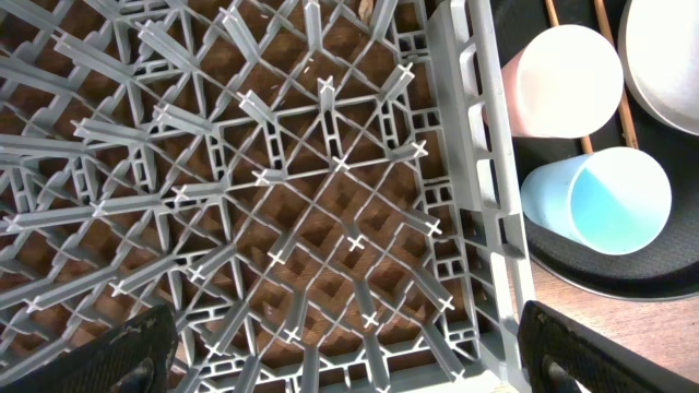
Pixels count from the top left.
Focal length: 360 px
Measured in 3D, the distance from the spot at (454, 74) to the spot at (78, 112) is 31.5 centimeters.
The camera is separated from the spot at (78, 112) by 30.0 centimeters.
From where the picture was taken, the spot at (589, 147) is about 33.0 centimeters away.
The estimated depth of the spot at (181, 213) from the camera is 30.8 centimeters.
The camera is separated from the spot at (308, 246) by 31.8 centimeters.
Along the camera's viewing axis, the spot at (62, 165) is 30.1 centimeters out.
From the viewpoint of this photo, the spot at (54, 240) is 29.9 centimeters away.
